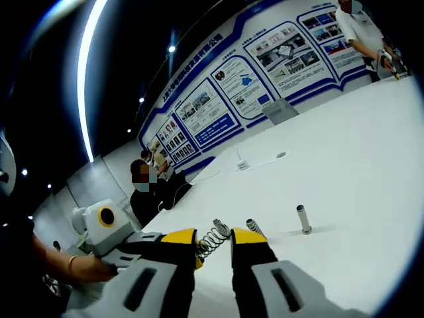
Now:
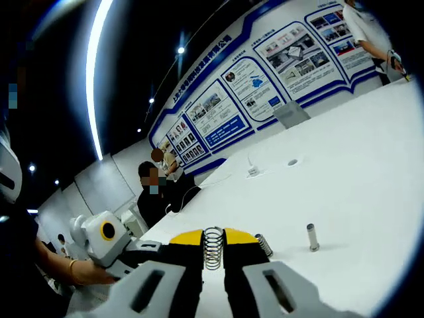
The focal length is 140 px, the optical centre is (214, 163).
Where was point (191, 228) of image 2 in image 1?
[183, 225]
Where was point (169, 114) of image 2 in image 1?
[159, 113]
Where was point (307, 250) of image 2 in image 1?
[300, 233]
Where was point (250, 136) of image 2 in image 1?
[239, 134]
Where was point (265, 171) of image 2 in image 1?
[255, 164]
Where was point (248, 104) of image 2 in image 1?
[238, 102]
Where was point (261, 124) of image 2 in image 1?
[250, 122]
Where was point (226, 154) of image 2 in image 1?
[216, 152]
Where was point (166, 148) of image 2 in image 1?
[156, 148]
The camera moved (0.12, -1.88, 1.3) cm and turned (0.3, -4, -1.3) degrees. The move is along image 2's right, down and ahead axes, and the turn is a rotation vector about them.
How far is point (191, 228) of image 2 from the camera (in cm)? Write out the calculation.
Same point in image 1: (183, 225)
Lens distortion: too large to triangulate
Depth ≈ 46.4 cm
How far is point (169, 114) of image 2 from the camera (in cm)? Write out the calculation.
Same point in image 1: (159, 113)
Lens distortion: too large to triangulate
Depth ≈ 334.5 cm
